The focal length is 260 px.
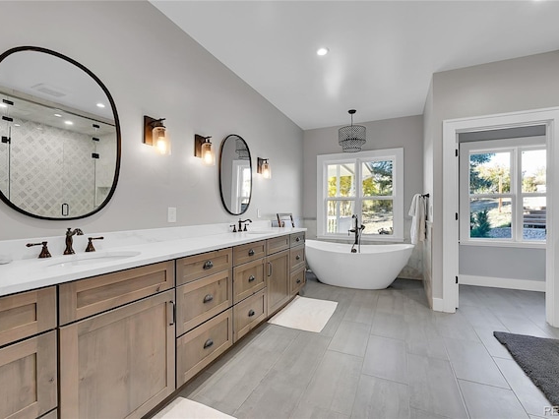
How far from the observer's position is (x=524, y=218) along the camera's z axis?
12.1 ft

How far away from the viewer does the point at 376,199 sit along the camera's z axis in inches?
184

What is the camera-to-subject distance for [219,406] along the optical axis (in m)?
1.55

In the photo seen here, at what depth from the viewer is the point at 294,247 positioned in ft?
10.7

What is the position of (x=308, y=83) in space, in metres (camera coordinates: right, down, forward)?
(0.38, -1.59, 3.25)

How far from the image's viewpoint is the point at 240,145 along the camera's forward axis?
10.4 ft

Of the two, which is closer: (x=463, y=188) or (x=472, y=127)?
(x=472, y=127)

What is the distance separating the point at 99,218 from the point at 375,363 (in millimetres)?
2197

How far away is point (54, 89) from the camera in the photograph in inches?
61.2

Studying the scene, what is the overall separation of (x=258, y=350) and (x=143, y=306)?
1.16 metres

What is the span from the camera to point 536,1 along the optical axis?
74.1 inches

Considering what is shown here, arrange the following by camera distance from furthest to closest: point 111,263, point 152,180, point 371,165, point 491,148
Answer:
point 371,165
point 491,148
point 152,180
point 111,263

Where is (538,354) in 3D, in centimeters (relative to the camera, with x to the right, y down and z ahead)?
(208, 116, 197)

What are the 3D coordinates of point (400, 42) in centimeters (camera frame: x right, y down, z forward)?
(116, -160, 243)

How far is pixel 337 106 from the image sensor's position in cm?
398

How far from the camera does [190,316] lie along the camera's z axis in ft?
5.47

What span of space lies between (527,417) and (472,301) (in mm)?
2099

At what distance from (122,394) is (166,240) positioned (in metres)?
1.10

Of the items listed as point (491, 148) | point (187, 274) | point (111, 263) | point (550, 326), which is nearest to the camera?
point (111, 263)

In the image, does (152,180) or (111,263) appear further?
(152,180)

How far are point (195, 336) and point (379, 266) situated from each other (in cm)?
272

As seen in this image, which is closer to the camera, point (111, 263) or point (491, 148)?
point (111, 263)

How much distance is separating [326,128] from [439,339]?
12.8ft
